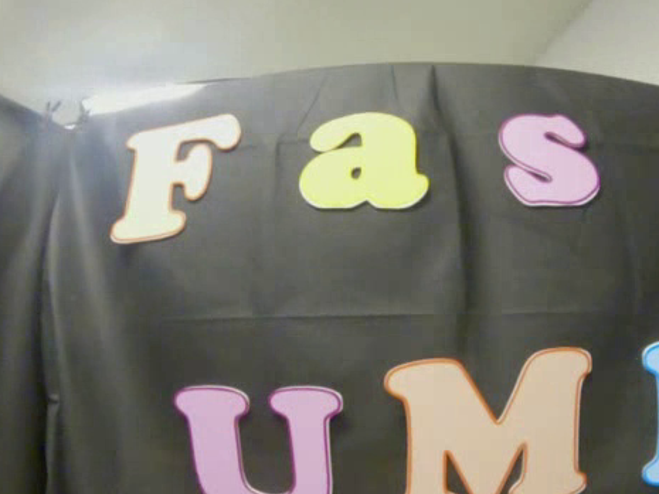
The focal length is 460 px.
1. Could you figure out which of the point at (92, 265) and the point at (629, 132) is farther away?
point at (92, 265)
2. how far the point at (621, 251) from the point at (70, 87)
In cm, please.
139.9
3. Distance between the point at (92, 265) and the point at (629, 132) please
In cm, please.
116.9
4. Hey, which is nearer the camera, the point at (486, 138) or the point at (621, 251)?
point at (621, 251)
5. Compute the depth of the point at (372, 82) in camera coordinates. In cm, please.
96.1
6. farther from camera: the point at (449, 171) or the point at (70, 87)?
point at (70, 87)
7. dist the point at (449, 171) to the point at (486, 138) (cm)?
11.9
